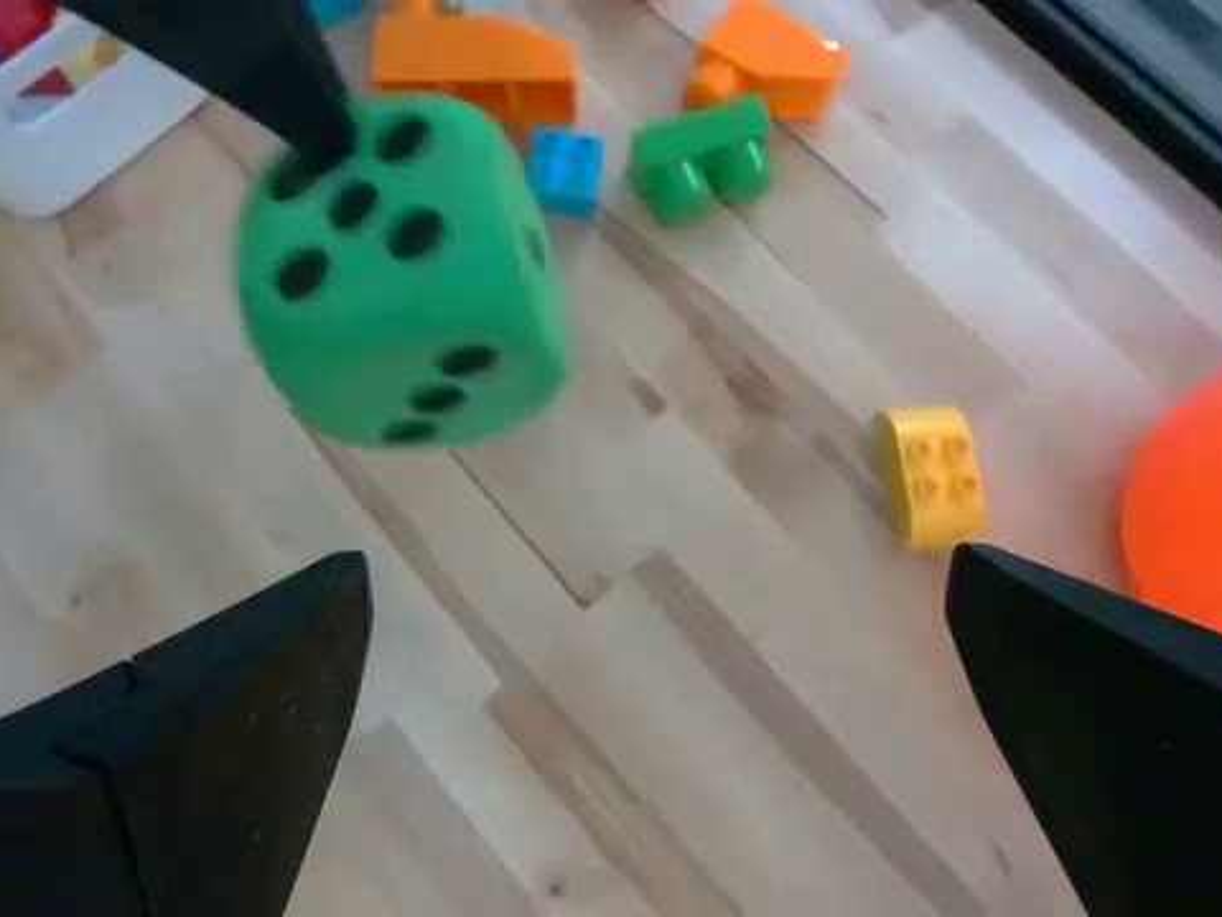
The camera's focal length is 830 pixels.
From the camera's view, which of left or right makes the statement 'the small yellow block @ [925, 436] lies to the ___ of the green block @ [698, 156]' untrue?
left
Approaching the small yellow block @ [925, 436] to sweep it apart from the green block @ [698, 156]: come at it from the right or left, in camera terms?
left
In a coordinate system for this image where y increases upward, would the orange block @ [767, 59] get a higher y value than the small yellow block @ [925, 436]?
yes
